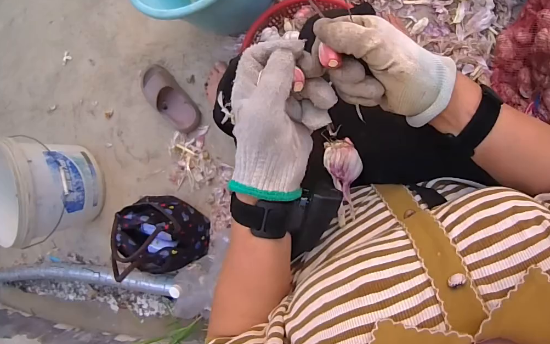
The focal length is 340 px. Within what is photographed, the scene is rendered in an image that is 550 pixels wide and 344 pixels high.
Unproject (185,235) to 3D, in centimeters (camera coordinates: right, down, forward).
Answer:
(-22.0, 15.9, 80.6)

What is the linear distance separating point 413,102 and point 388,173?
145 mm

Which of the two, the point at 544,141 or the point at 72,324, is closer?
the point at 544,141

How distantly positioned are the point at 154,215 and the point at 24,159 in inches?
15.02

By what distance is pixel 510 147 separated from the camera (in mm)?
244

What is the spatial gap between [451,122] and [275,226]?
18.4cm

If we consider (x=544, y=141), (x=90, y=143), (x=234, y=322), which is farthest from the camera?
(x=90, y=143)

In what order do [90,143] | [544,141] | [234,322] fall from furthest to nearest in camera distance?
1. [90,143]
2. [234,322]
3. [544,141]

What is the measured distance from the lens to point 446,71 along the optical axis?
245 millimetres

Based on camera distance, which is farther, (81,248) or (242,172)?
(81,248)

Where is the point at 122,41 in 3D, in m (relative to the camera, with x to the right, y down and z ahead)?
(-0.491, -0.393, 0.932)

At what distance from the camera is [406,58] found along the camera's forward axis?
0.243 metres

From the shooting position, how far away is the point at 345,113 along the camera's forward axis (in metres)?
0.405

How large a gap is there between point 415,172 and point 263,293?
9.31 inches

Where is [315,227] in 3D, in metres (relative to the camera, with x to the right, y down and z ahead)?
(0.038, 0.054, 0.325)

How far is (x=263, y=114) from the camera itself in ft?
0.864

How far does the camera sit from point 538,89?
0.591m

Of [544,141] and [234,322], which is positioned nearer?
[544,141]

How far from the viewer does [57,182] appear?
31.22 inches

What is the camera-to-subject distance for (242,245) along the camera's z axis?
30.6 centimetres

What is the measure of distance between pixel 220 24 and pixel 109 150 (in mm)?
553

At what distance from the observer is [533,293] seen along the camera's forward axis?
0.467 ft

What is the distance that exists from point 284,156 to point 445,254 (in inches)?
5.99
